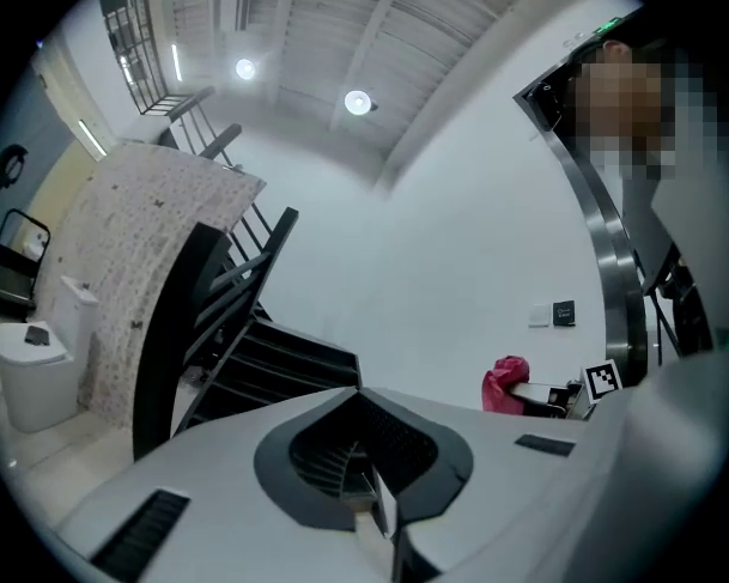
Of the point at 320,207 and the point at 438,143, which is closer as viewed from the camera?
the point at 438,143

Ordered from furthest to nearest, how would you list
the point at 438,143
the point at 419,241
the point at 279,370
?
1. the point at 438,143
2. the point at 419,241
3. the point at 279,370

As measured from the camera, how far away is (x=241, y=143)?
9.426 ft

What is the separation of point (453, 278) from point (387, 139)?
4.698 metres

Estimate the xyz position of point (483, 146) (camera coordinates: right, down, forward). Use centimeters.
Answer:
(109.9, -133.1, 122.2)

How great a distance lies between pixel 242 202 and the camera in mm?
877

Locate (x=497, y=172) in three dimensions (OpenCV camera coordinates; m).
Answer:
(0.959, -0.848, 0.991)

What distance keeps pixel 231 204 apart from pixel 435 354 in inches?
58.06

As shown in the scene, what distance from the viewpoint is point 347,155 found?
3.819 meters

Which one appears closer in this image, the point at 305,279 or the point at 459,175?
the point at 459,175

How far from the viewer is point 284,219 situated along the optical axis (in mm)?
1770

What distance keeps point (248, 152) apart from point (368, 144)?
9.934 feet

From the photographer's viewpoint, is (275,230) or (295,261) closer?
(275,230)

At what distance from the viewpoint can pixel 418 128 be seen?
9.973 feet

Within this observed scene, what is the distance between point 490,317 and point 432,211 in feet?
4.303

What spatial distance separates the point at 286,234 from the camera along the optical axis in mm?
1770

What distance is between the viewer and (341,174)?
12.082 ft

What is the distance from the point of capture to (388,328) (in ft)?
5.184

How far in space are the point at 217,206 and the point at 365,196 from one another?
354.5 cm

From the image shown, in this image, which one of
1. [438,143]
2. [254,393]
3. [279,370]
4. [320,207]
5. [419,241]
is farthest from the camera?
[320,207]

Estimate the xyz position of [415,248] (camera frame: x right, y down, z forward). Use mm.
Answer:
(504, -422, 1709)

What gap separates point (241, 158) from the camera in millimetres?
2858

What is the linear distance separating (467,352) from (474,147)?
1.892m
